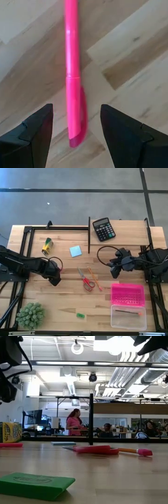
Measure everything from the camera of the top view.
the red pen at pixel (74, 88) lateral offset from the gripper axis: Left by 0.003 m.
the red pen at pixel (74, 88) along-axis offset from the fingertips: 0.019 m.
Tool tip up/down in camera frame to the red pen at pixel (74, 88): Up.
